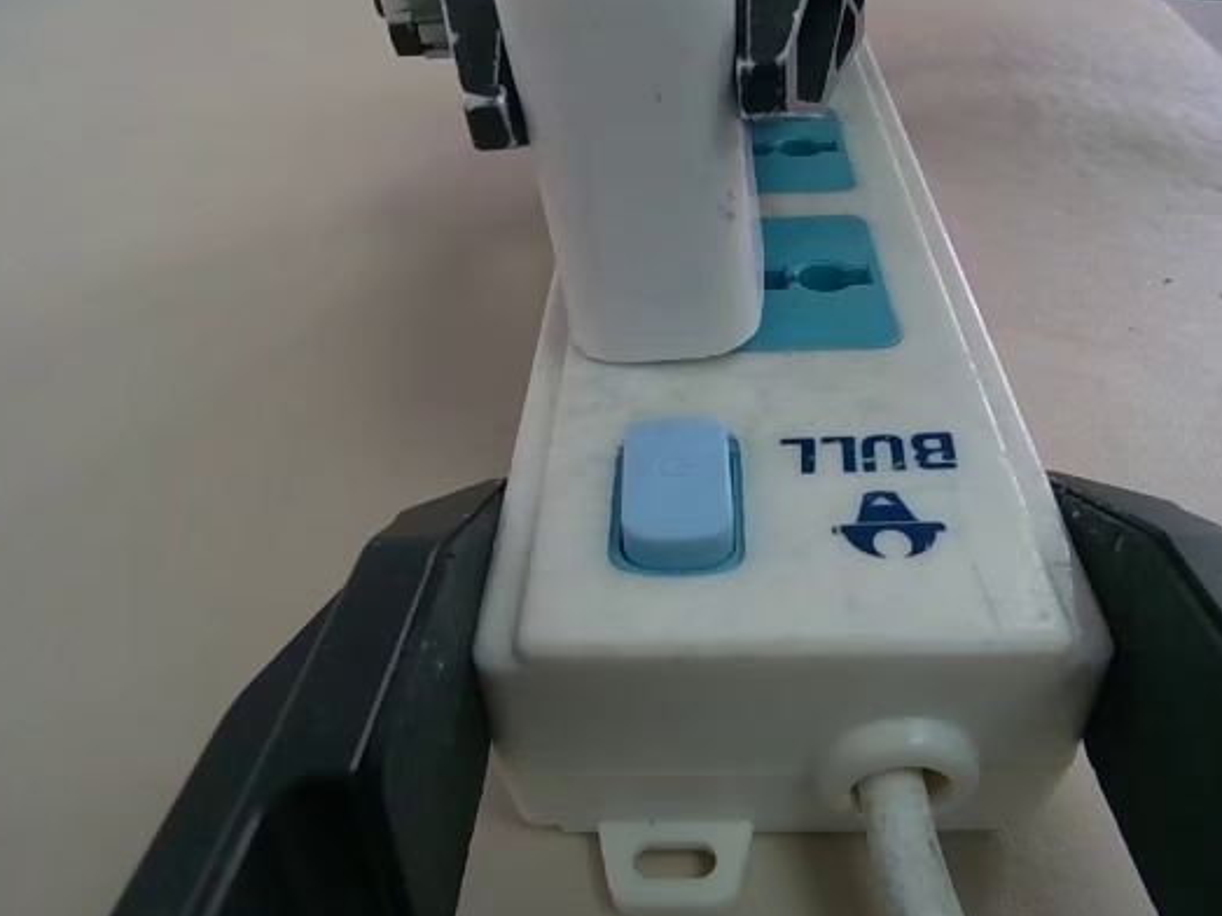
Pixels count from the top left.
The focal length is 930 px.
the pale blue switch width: 11 mm
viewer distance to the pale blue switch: 87 mm
